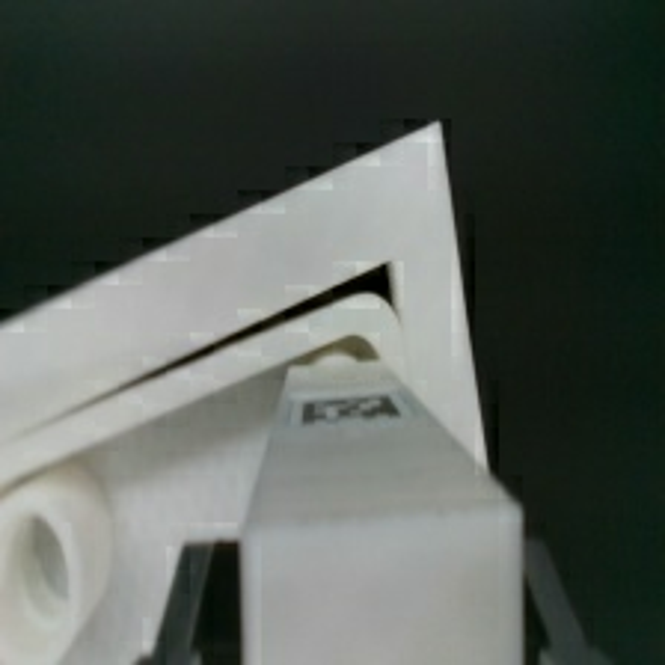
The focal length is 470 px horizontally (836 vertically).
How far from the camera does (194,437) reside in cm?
17.6

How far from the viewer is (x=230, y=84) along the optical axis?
0.171 m

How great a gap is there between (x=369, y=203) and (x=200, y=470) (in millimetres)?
86

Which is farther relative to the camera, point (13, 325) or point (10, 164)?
point (10, 164)

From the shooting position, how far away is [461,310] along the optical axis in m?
0.147

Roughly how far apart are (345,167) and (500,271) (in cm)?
6.5

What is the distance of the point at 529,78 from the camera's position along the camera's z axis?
16.9cm

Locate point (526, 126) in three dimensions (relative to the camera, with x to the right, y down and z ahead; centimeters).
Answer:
(6.8, -4.1, 16.9)

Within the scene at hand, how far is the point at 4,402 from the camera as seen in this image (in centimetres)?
15.2

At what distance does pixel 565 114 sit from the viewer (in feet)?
0.555

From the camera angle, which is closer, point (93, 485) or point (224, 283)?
point (224, 283)

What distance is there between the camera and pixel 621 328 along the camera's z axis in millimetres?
172

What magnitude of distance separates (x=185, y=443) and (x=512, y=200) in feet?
0.428

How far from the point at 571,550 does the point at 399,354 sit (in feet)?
0.277

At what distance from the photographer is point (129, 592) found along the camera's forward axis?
0.587 ft

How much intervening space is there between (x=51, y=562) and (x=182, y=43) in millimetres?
118

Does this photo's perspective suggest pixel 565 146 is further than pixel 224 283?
Yes

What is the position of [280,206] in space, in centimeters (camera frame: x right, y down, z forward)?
(-1.8, -2.1, 14.7)

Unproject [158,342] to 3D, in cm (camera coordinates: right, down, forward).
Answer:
(-5.7, 0.3, 15.0)

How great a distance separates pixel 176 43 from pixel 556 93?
13.7 centimetres

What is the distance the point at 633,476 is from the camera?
0.174m
